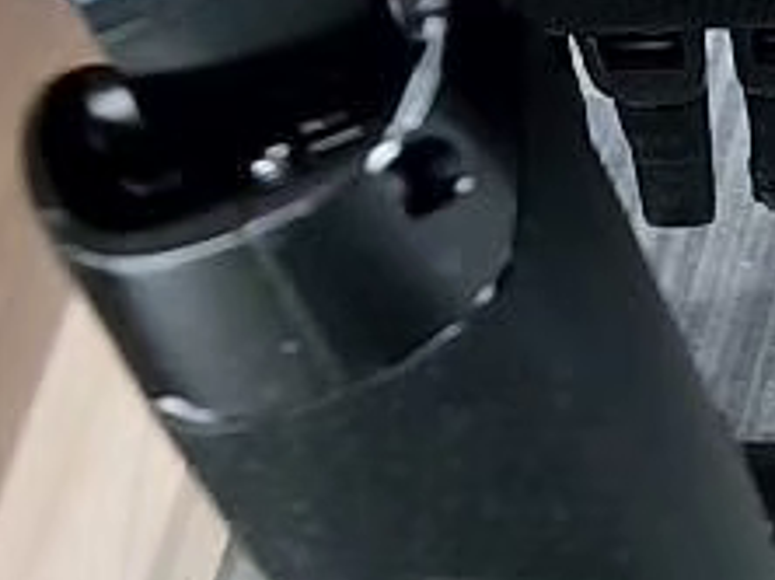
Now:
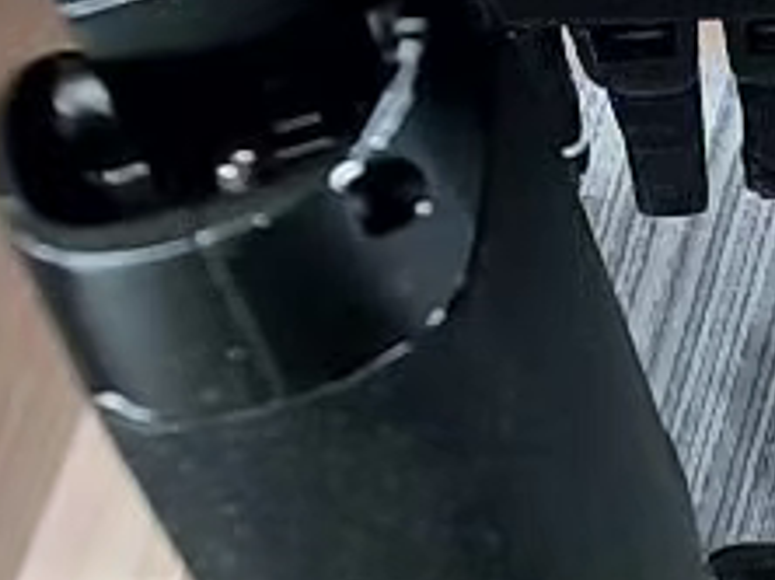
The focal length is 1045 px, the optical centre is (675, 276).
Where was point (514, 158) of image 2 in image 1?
on the gripper
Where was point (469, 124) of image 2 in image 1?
on the gripper
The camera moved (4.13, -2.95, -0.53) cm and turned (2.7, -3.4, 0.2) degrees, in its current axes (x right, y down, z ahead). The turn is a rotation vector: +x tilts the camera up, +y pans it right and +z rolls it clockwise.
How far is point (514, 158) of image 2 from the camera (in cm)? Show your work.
Match in image 1: it moves with the camera, so can't triangulate
Estimated depth ≈ 7.5 cm
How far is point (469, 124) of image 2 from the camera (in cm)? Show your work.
Match in image 1: it moves with the camera, so can't triangulate
Estimated depth ≈ 7.1 cm
